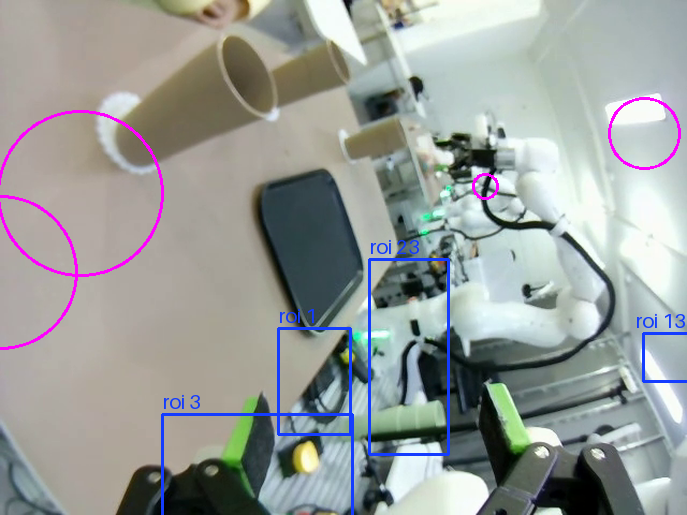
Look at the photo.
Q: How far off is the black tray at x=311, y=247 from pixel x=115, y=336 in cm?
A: Measured point to point, pixel x=115, y=336 and the black tray at x=311, y=247 are 43.1 cm apart.
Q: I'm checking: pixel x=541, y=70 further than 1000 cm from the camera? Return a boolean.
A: false
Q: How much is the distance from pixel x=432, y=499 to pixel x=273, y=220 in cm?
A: From pixel x=432, y=499 to pixel x=273, y=220 it is 45.8 cm.
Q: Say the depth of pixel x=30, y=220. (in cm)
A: Relative to the camera, pixel x=30, y=220 sits at a depth of 24.6 cm.
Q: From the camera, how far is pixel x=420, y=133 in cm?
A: The image puts pixel x=420, y=133 at a depth of 234.0 cm.
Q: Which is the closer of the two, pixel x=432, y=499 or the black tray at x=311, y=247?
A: Depth-wise, of pixel x=432, y=499 and the black tray at x=311, y=247, the nearer is pixel x=432, y=499.
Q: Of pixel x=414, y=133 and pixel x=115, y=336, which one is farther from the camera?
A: Comparing how far pixel x=115, y=336 and pixel x=414, y=133 are from the camera, the farther is pixel x=414, y=133.
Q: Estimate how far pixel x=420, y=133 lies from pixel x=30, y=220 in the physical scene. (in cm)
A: The vector from pixel x=30, y=220 to pixel x=420, y=133 has a length of 235.3 cm.
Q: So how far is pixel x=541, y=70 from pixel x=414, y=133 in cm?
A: The estimated distance from pixel x=414, y=133 to pixel x=541, y=70 is 370.3 cm.
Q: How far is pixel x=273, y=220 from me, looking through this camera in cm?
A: Pixel x=273, y=220 lies at roughly 59.9 cm from the camera.
